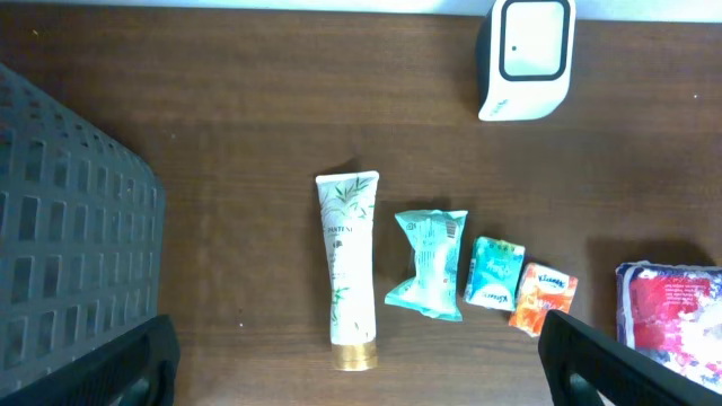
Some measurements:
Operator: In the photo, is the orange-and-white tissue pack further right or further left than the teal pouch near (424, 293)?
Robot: Right
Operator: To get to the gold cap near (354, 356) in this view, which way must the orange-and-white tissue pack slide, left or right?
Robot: Left
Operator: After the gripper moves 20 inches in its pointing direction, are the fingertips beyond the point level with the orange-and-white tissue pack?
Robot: Yes
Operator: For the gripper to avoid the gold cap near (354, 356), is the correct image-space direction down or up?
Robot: Up
